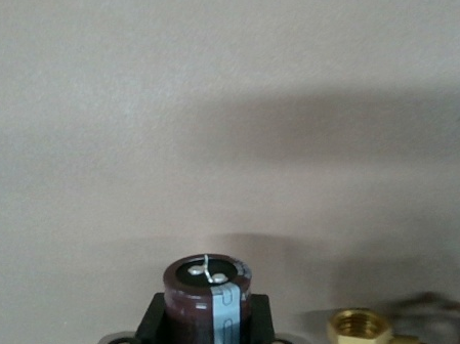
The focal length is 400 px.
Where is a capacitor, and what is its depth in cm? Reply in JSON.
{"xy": [208, 330], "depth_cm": 12.9}
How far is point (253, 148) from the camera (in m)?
0.177
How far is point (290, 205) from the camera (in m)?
0.179
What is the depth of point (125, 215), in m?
0.190
